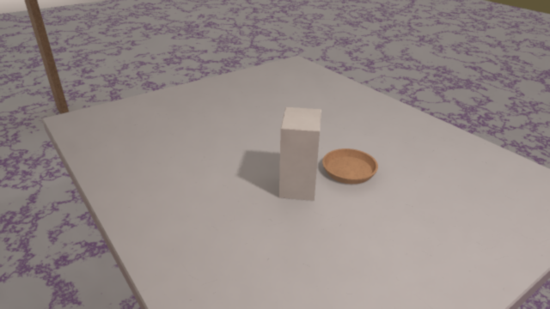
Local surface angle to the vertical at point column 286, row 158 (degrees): 0
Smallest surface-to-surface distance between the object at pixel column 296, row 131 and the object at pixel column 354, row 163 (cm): 1.2
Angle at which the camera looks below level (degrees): 33
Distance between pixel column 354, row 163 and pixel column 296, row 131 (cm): 16.8
